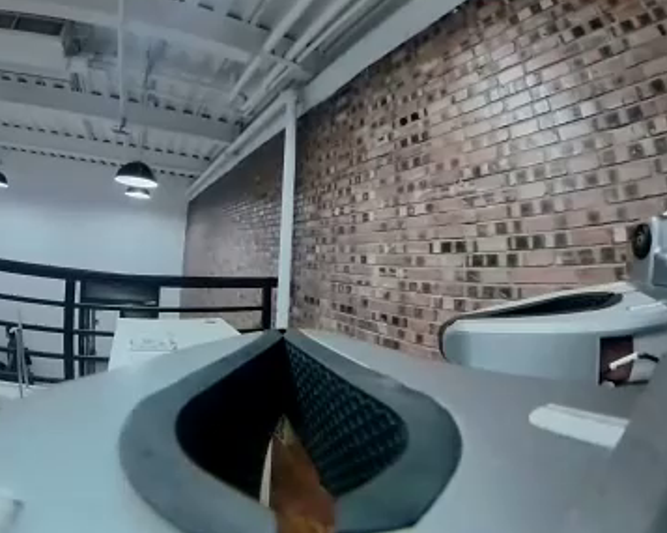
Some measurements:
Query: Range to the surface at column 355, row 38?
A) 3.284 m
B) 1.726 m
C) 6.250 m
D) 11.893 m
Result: B) 1.726 m
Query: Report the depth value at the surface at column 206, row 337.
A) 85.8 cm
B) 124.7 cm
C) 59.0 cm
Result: B) 124.7 cm
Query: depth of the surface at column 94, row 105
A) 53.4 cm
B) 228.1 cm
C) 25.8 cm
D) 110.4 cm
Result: B) 228.1 cm
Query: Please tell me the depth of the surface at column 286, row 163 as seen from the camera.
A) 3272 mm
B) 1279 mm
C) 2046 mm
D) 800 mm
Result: C) 2046 mm
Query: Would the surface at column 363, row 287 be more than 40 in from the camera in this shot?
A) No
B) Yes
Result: B) Yes
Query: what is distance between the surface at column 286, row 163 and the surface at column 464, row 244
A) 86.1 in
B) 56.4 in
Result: B) 56.4 in
